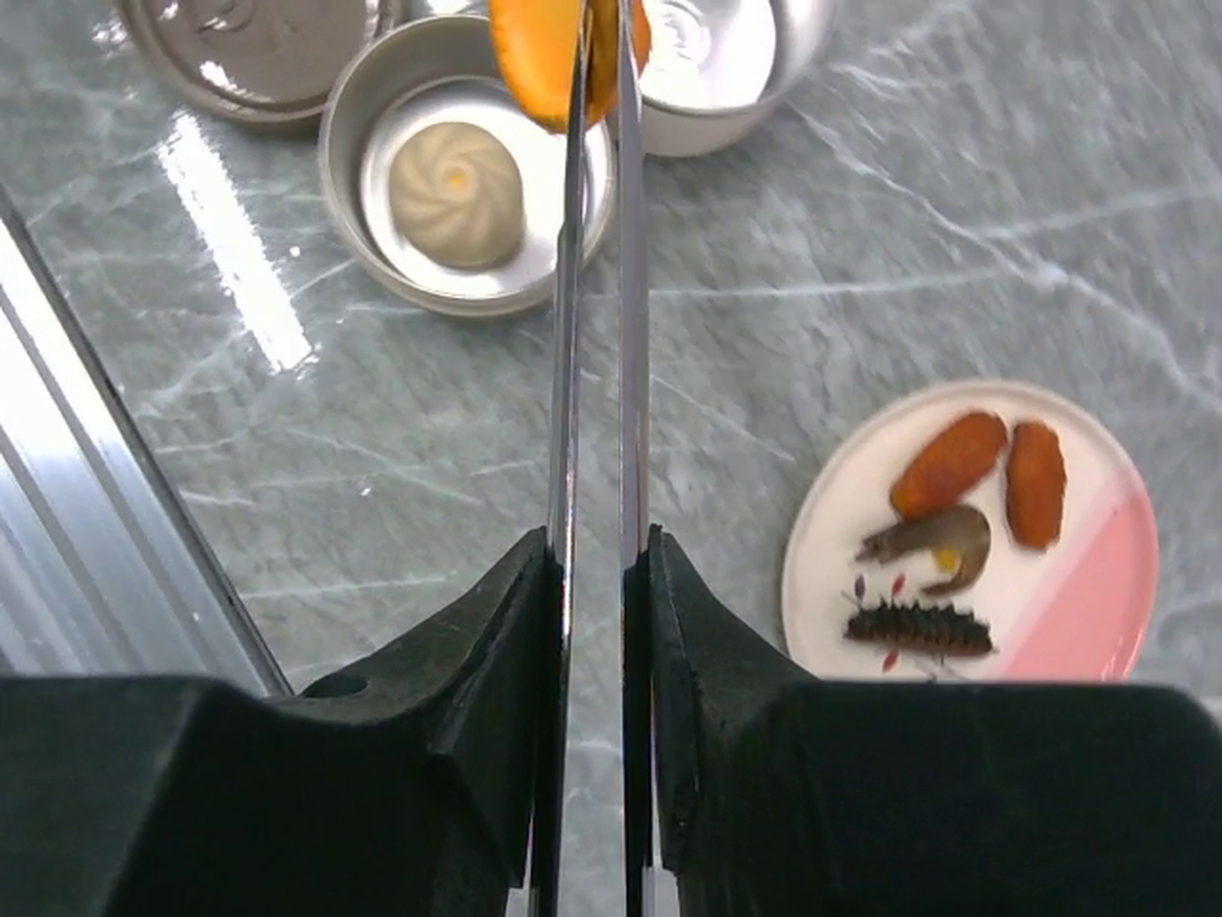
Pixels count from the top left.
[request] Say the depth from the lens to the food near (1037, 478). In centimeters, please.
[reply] Its depth is about 37.3 centimeters.
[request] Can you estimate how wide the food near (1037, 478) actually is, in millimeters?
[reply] 31 millimeters
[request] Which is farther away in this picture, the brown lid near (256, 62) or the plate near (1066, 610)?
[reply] Farther: the plate
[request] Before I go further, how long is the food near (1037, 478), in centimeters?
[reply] It's about 6.5 centimeters long.
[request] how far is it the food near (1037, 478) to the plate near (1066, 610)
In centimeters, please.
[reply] 8.0 centimeters or so.
